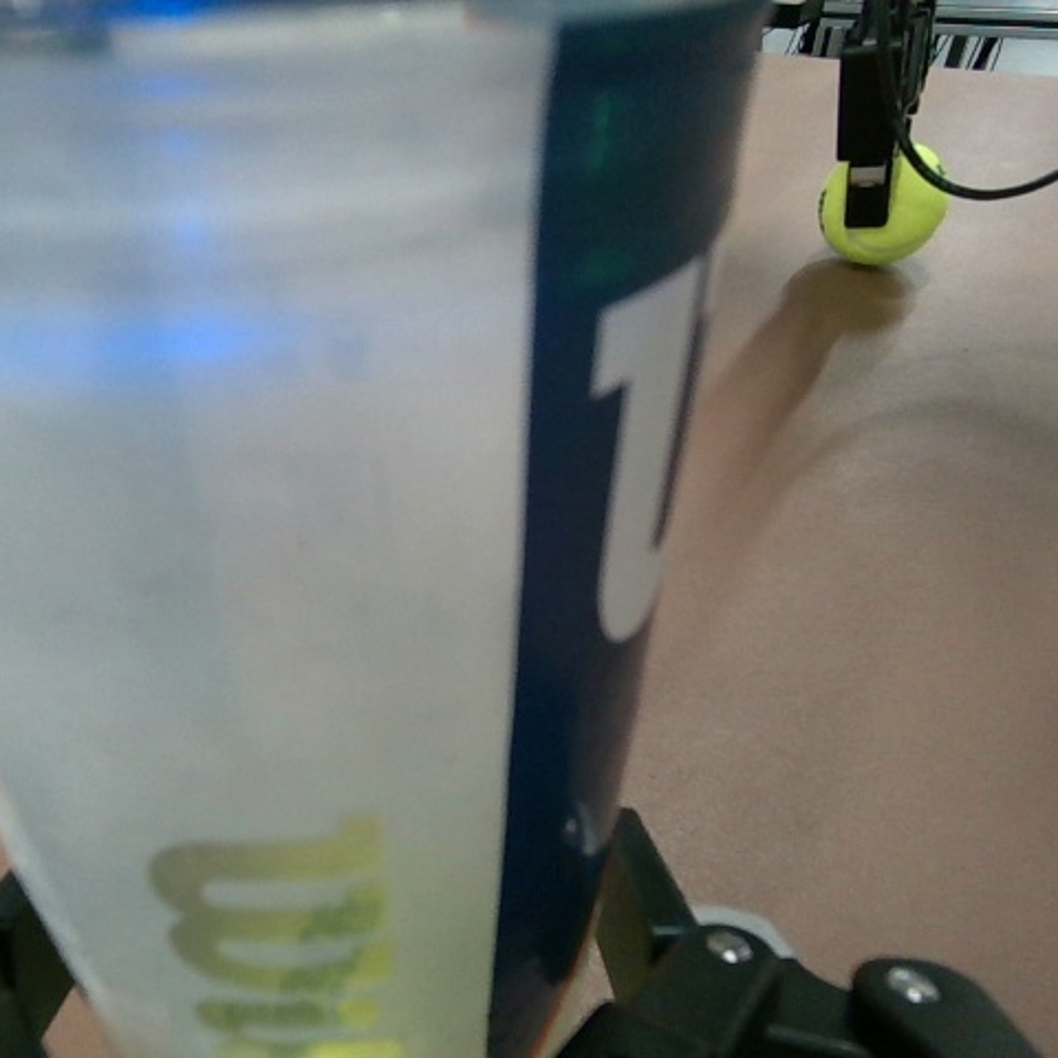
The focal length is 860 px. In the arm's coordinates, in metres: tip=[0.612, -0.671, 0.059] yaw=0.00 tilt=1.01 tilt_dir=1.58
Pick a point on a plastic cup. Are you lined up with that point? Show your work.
Plastic cup: pixel (236, 375)
Going straight down, the gripper lands at: (374, 1004)
Gap right in the image ≈ -0.001 m
Gap up in the image ≈ -0.022 m (measured in the arm's xy plane; from this camera angle, the point appears above the landing spot)
Image right, in the arm's axes = (cos(yaw), sin(yaw)) = (cos(0.00), sin(0.00)) = (1.000, 0.000)
Image up, in the arm's axes = (-sin(yaw), cos(yaw)) = (0.000, 1.000)
Move = gap right × image right + gap up × image up = -0.001 × (1.000, 0.000) + (-0.022) × (0.000, 1.000) = (-0.001, -0.022) m
Target = tip + move = (0.612, -0.671) + (-0.001, -0.022) = (0.611, -0.693) m
Distance to move = √((-0.001)² + (-0.022)²) = 0.022 m
Lined up (within 0.02 m)? 0.022 ≥ 0.02, so no
